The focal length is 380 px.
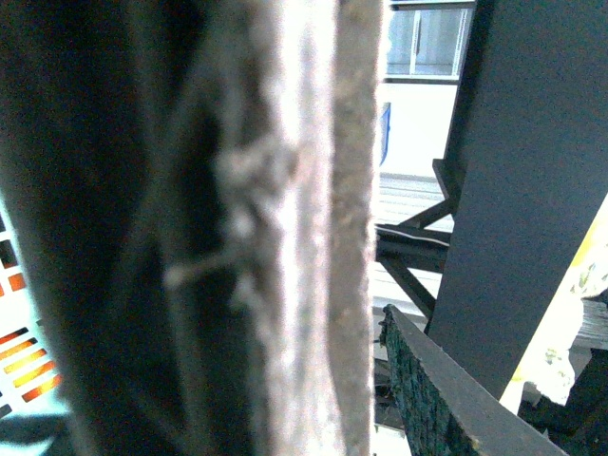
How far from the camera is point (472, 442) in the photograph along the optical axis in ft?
0.192

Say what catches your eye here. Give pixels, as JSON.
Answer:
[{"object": "basket", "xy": [24, 380]}, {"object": "blurred grey-brown band", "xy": [304, 228]}]

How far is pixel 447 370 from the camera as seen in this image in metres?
0.075

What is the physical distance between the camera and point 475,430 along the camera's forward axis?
60mm
